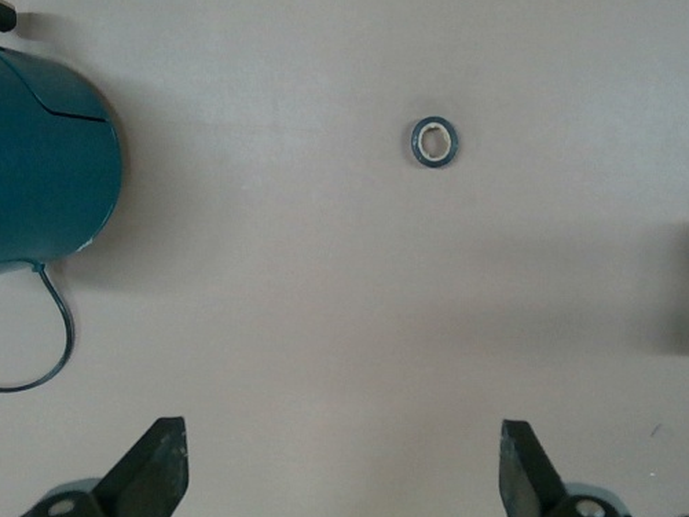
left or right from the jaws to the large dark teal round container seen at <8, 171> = left
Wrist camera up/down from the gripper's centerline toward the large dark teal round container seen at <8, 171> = up
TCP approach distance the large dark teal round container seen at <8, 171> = 266 mm
